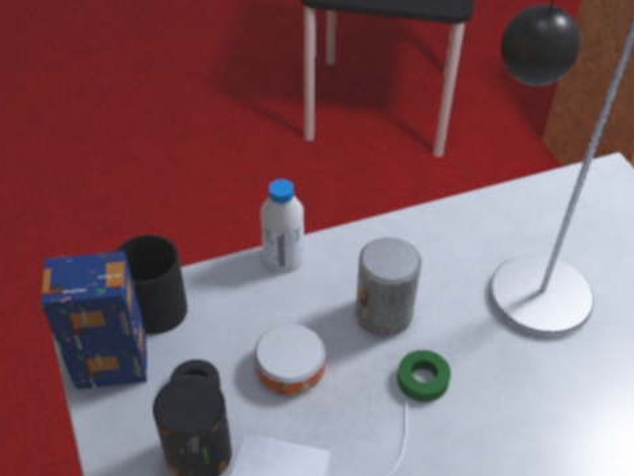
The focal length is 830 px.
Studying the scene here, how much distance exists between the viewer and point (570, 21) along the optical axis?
0.699 m

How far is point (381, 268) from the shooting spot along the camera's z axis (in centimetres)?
96.2

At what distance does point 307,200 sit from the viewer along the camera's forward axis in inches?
89.92

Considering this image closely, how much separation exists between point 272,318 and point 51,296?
293 mm

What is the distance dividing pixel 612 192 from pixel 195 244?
1216mm

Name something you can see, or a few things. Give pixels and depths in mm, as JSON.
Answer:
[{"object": "mug", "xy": [161, 293], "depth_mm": 978}, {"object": "ball", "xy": [540, 45], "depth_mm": 690}, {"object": "box", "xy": [96, 318], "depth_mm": 882}]

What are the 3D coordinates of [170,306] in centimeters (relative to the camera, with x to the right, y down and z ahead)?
(-17.8, 8.4, 100.4)

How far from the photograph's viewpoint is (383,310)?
98.8 centimetres

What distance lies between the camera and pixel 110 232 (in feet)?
7.199

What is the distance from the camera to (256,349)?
973 millimetres

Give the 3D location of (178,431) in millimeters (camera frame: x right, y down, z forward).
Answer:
(-138, 192, 812)

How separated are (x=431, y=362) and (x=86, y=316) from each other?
401 millimetres

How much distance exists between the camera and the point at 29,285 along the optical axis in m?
2.067

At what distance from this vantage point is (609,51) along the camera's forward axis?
2.070 m
